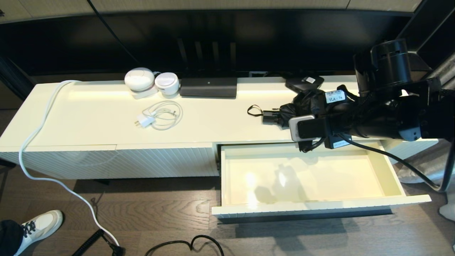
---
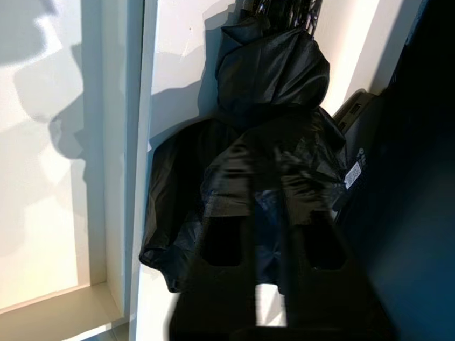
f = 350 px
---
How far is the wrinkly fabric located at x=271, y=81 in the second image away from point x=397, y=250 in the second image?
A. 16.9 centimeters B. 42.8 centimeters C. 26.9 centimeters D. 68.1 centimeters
B.
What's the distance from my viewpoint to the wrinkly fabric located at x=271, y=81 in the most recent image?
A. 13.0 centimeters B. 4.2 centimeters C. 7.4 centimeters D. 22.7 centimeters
D.
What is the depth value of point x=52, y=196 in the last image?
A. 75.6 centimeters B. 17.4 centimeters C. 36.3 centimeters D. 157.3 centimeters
C.
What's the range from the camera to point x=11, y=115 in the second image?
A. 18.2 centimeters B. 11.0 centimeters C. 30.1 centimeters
C.
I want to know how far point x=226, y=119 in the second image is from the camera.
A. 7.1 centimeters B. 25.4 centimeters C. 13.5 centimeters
B.
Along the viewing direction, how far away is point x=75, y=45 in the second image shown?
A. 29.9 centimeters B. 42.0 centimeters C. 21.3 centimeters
A.
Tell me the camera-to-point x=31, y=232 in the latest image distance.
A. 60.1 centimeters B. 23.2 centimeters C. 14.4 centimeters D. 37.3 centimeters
D.
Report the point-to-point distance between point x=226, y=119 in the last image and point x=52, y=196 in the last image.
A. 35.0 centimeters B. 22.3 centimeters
B.
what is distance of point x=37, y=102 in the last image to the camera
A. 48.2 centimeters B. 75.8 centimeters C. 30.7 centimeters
C.
